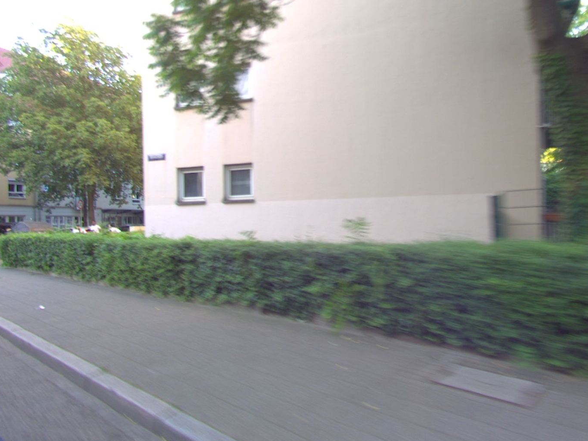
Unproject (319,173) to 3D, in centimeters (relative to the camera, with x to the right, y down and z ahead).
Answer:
(68, -119, 1132)

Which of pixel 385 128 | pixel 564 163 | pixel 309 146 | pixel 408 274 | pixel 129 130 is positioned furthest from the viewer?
pixel 129 130

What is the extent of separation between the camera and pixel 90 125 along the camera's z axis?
80.4ft

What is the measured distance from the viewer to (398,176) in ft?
34.5

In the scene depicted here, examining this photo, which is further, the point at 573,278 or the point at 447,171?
the point at 447,171

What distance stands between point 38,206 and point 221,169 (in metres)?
35.9

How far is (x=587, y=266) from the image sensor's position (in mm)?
3604

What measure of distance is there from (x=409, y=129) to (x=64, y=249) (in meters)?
9.96

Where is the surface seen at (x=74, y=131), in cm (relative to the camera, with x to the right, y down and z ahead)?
(-1178, -470, 2431)

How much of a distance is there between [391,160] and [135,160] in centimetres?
1880

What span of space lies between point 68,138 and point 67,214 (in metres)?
22.8

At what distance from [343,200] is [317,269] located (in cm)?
552

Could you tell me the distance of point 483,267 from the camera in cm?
408

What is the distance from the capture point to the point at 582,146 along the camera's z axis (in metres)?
5.82

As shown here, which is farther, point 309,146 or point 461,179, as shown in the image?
point 309,146

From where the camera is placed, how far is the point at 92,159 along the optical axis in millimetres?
25377

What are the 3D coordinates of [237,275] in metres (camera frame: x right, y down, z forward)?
(-0.88, 0.86, 6.96)

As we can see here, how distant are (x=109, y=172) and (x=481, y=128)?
2233 cm

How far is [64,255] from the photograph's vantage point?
1273 centimetres

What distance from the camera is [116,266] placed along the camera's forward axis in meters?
10.1

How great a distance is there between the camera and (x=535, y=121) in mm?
9282

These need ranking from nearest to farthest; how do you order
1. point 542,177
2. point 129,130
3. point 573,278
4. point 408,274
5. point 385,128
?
point 573,278 < point 408,274 < point 542,177 < point 385,128 < point 129,130

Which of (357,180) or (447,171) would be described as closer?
(447,171)
